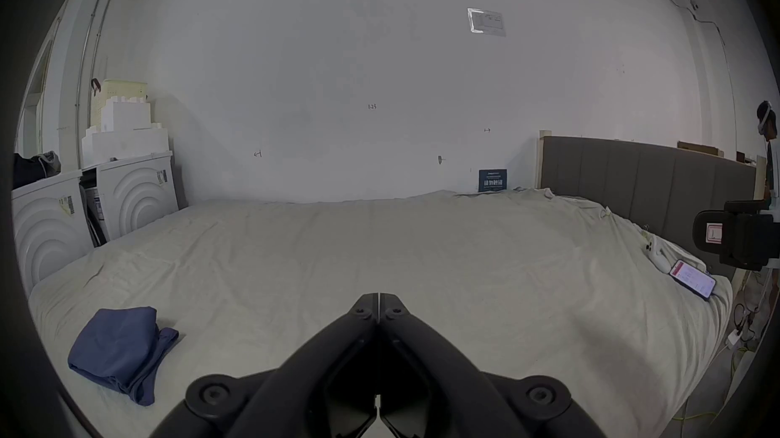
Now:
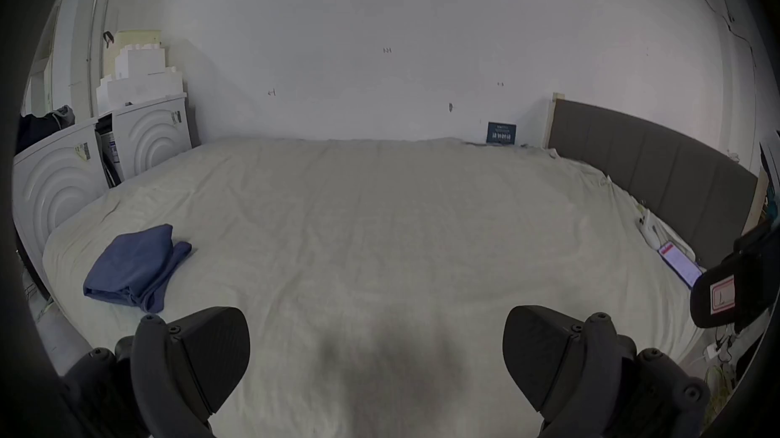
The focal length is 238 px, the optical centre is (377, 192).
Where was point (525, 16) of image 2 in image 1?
[505, 57]
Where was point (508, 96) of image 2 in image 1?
[496, 141]
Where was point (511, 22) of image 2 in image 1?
[492, 66]
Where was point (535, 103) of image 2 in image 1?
[523, 144]
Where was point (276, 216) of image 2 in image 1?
[268, 298]
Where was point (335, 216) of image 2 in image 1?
[333, 297]
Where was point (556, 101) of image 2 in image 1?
[544, 139]
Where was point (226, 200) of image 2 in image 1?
[213, 277]
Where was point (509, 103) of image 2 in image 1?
[497, 148]
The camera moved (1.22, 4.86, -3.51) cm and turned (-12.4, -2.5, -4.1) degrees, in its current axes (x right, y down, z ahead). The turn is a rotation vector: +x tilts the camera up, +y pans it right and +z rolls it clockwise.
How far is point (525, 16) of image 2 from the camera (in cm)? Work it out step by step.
In image 1: (505, 57)
Lens distortion: too large to triangulate
Estimated depth ≈ 89.0 cm
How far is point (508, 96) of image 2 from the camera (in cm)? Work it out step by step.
In image 1: (496, 141)
Lens distortion: too large to triangulate
Estimated depth ≈ 110.3 cm
